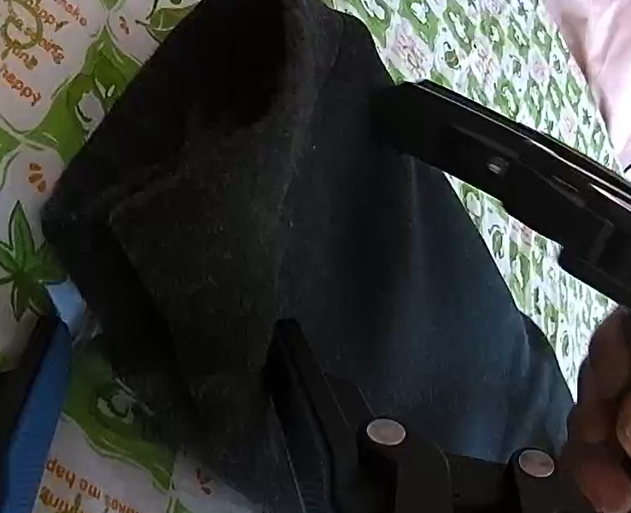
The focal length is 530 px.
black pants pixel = (265, 177)
